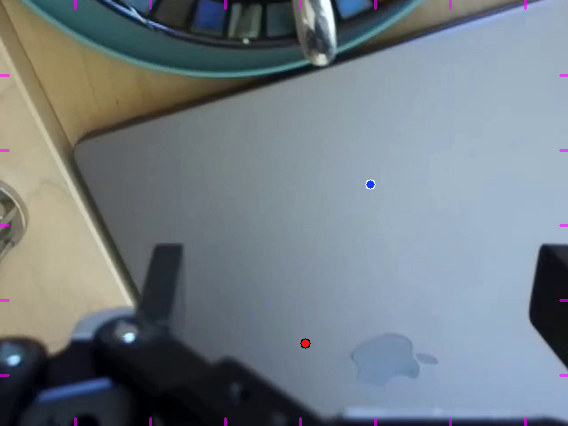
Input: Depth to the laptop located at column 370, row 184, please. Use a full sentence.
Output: The laptop located at column 370, row 184 appears at a camera distance of 0.331 m.
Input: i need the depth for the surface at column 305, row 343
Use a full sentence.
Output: The picture puts the surface at column 305, row 343 at a depth of 0.378 m.
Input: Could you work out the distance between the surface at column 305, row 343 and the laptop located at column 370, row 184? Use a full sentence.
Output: The distance separating the surface at column 305, row 343 and the laptop located at column 370, row 184 is roughly 0.106 m.
